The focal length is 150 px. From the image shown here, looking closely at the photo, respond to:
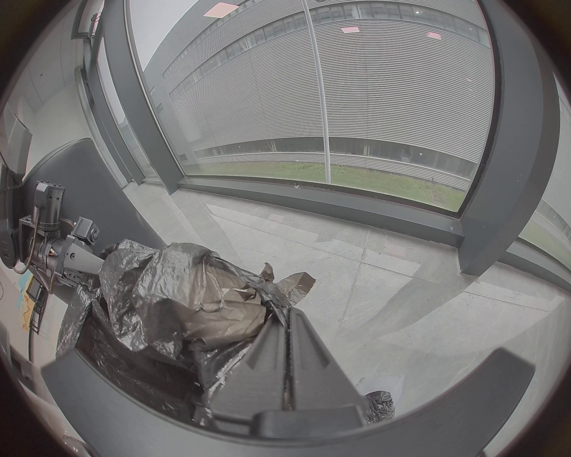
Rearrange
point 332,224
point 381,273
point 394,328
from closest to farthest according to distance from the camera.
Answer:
point 394,328, point 381,273, point 332,224

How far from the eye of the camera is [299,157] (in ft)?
1.49

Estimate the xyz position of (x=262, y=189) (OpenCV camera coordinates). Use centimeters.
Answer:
(-8.3, -14.5, 54.6)

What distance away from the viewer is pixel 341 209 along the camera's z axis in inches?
16.08

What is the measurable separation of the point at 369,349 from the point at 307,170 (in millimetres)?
487

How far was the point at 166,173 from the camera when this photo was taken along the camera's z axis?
0.83 m

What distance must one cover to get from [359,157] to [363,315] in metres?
0.37

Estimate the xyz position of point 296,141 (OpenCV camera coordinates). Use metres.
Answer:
(0.032, -0.262, 0.419)

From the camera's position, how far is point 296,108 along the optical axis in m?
0.34

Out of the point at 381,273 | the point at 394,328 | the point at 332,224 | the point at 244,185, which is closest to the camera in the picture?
the point at 394,328

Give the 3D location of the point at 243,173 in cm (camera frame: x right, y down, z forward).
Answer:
(-18.3, -24.6, 63.3)

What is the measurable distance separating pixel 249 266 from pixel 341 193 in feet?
1.08

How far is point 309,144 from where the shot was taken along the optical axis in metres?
0.41

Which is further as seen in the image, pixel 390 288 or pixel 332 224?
pixel 332 224

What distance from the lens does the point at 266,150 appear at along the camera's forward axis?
495 mm

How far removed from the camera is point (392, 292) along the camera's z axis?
261 mm

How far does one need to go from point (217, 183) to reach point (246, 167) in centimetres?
18.9

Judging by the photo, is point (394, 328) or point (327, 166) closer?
point (394, 328)

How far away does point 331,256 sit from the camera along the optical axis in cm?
35.4

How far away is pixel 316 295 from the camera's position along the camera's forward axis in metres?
0.30

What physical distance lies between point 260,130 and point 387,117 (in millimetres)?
367

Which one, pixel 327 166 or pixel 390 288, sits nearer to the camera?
pixel 390 288

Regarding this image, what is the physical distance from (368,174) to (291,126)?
254 millimetres
